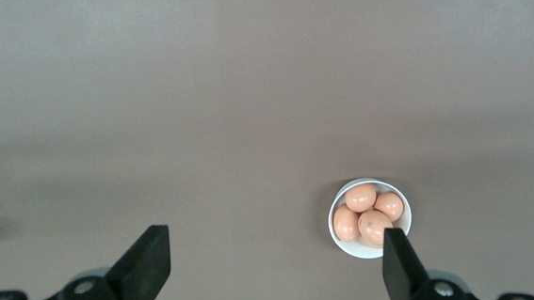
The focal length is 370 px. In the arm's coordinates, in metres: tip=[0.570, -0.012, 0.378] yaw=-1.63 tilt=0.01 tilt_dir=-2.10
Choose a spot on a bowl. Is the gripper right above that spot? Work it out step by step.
Bowl: at (354, 247)
Spot straight below the gripper: (292, 112)
Gap right in the image ≈ 0.087 m
Gap up in the image ≈ -0.191 m
Image right, in the arm's axes = (cos(yaw), sin(yaw)) = (cos(-1.63), sin(-1.63)) = (-0.059, -0.998)
Image up, in the arm's axes = (-sin(yaw), cos(yaw)) = (0.998, -0.059)
Move = gap right × image right + gap up × image up = 0.087 × (-0.059, -0.998) + (-0.191) × (0.998, -0.059) = (-0.196, -0.076) m
New position = tip + move = (0.570, -0.012) + (-0.196, -0.076) = (0.374, -0.088) m
Distance to move = √((-0.196)² + (-0.076)²) = 0.210 m
Lined up (within 0.02 m)? 0.210 ≥ 0.02, so no
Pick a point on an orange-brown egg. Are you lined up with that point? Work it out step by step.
Orange-brown egg: at (344, 218)
Spot straight below the gripper: (292, 112)
Gap right in the image ≈ 0.073 m
Gap up in the image ≈ -0.147 m
Image right, in the arm's axes = (cos(yaw), sin(yaw)) = (cos(-1.63), sin(-1.63)) = (-0.059, -0.998)
Image up, in the arm's axes = (-sin(yaw), cos(yaw)) = (0.998, -0.059)
Move = gap right × image right + gap up × image up = 0.073 × (-0.059, -0.998) + (-0.147) × (0.998, -0.059) = (-0.151, -0.064) m
New position = tip + move = (0.570, -0.012) + (-0.151, -0.064) = (0.419, -0.076) m
Distance to move = √((-0.151)² + (-0.064)²) = 0.164 m
Lined up (within 0.02 m)? 0.164 ≥ 0.02, so no
